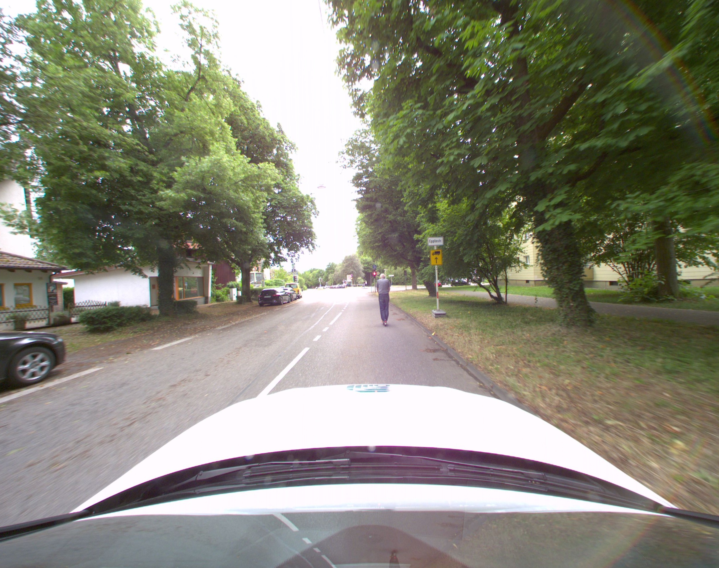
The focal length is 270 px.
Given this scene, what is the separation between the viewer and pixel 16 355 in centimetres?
432

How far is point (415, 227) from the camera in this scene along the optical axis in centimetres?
1780

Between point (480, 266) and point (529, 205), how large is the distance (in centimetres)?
686

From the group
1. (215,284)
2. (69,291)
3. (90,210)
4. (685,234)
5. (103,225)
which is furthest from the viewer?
(215,284)

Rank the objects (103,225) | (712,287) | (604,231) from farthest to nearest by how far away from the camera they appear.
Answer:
(712,287)
(103,225)
(604,231)

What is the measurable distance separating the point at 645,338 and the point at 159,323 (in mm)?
15206

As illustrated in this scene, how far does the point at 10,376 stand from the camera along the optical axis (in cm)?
424

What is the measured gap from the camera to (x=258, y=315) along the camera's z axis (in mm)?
14028

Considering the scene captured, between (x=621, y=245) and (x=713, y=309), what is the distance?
26.5 ft

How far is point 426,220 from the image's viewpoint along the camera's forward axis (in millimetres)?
9537

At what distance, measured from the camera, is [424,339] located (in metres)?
7.30

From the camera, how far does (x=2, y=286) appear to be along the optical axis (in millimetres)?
12462

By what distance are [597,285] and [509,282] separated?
13.0 metres

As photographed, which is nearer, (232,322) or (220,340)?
(220,340)

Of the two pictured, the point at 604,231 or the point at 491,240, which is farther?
the point at 491,240

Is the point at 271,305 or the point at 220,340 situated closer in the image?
the point at 220,340

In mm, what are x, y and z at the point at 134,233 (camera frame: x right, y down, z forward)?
(-8691, -1813, 10166)

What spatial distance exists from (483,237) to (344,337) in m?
7.14

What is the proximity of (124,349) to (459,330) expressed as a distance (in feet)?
28.8

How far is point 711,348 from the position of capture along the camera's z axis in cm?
431

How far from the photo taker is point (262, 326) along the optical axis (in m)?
10.3

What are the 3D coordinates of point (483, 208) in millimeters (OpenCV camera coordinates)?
(2732, -1680, 6191)

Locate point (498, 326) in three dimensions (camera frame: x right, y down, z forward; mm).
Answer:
(3617, 1161, 7277)
